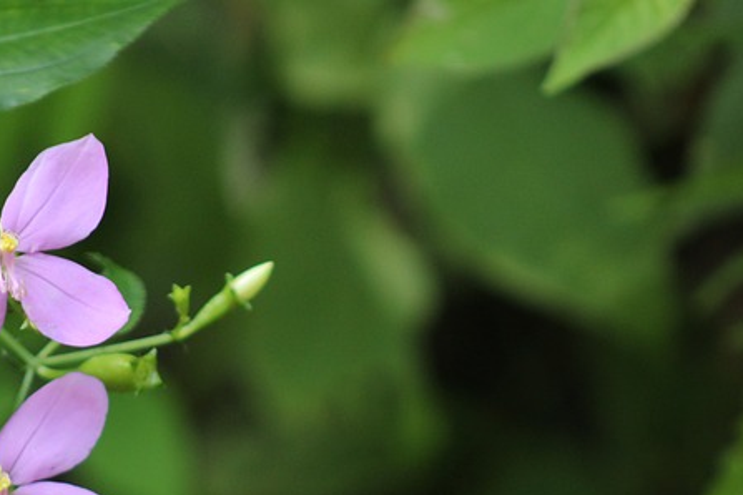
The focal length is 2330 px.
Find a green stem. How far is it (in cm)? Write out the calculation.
Position in the image: (113, 349)
Edge pixels: (42, 362), (183, 338)
Size in the image = √((183 − 42)² + (362 − 338)²) = 143 px
Physical size ≈ 1.9 cm
Depth = focal length × physical size / size in the image = 2330 × 1.9 / 143 = 31.0 cm
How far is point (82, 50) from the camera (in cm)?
30.5
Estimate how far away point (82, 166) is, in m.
0.283
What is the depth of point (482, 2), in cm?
36.1
